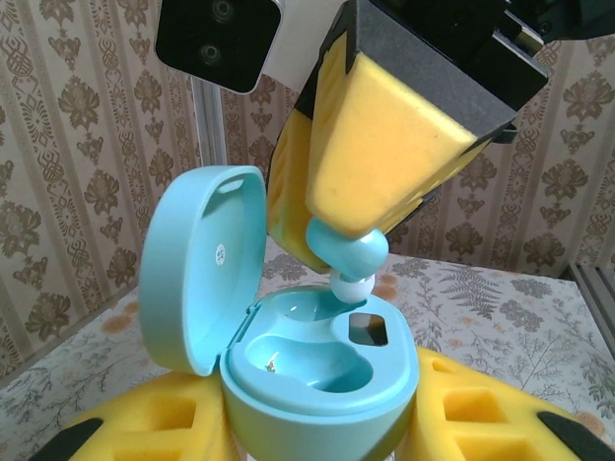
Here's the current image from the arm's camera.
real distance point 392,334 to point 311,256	3 cm.
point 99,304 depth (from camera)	63 cm.
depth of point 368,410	6 cm.
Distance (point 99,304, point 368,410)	67 cm.
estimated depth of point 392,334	8 cm.
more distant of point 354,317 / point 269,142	Point 269,142.
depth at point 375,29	10 cm.
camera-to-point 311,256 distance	10 cm.
